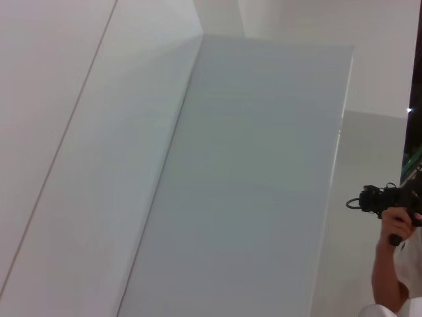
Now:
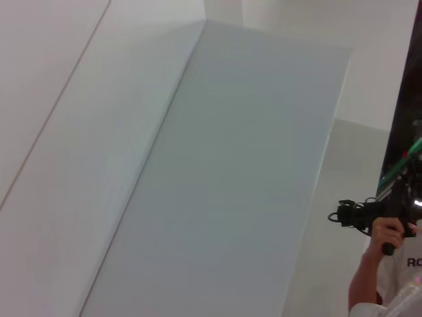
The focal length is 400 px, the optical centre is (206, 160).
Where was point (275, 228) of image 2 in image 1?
[293, 237]
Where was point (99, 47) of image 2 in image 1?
[97, 82]
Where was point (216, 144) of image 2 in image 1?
[226, 158]
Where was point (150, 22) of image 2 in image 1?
[147, 48]
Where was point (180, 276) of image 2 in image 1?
[203, 293]
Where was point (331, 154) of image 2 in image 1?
[349, 146]
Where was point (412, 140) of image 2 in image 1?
out of view
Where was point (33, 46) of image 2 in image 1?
[31, 95]
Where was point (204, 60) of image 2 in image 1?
[206, 74]
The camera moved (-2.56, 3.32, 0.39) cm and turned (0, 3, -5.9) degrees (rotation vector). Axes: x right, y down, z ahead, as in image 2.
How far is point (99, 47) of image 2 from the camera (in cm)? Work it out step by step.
Match in image 1: (97, 82)
Lens distortion: small
Corrected for the turn = (97, 82) rotated by (0, -3, 5.9) degrees = (83, 69)
Parallax in y = 69 − 47 = 22 px
Pixels from centre = 69 − 160 = -91 px
Depth = (focal length × move down − pixels from centre × move ahead) / parallax = (400 × 3.32 − (-91) × 0.39) / 22 = (1328 − (-35.49)) / 22 = 1363.49 / 22 = 62.0 cm
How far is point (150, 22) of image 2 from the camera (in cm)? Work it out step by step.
Match in image 1: (147, 48)
Lens distortion: small
Corrected for the turn = (147, 48) rotated by (0, -3, 5.9) degrees = (137, 40)
Parallax in y = 40 − 22 = 18 px
Pixels from centre = 40 − 160 = -120 px
Depth = (focal length × move down − pixels from centre × move ahead) / parallax = (400 × 3.32 − (-120) × 0.39) / 18 = (1328 − (-46.8)) / 18 = 1374.8 / 18 = 76.4 cm
